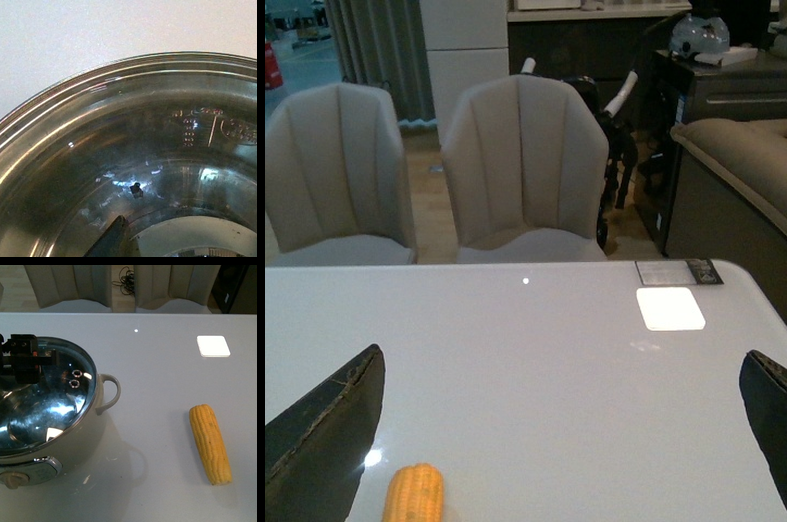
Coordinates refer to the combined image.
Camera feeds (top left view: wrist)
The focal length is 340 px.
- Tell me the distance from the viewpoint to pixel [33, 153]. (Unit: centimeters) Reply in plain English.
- Seen from the camera, pixel [33, 153] lies at a depth of 16.3 cm.
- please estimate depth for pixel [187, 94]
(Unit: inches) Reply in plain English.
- The range from the camera to pixel [187, 94] is 6.6 in.
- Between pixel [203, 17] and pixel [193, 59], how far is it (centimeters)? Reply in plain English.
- The actual distance between pixel [193, 59] and pixel [203, 17] is close to 21.5 cm.
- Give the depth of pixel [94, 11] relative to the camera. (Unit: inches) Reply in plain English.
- The range from the camera to pixel [94, 11] is 15.0 in.
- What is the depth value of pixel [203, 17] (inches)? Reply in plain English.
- From the viewpoint of this photo, pixel [203, 17] is 14.4 in away.
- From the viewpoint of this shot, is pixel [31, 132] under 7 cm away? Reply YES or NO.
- NO
